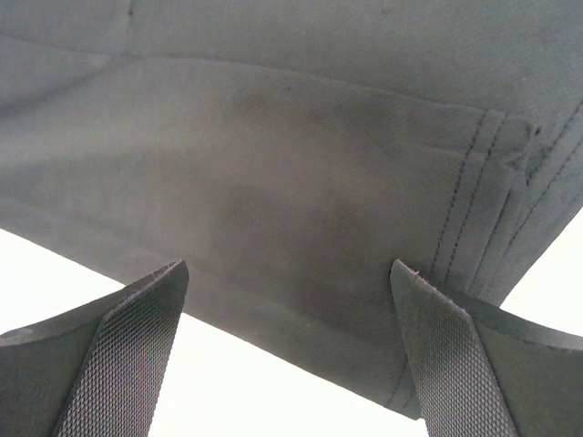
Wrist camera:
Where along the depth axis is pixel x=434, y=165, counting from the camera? 131 millimetres
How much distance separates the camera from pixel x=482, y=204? 127 millimetres
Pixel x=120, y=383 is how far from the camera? 91 millimetres
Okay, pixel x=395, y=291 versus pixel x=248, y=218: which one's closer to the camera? Pixel x=395, y=291
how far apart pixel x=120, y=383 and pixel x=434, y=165 122 millimetres
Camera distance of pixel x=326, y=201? 149 millimetres
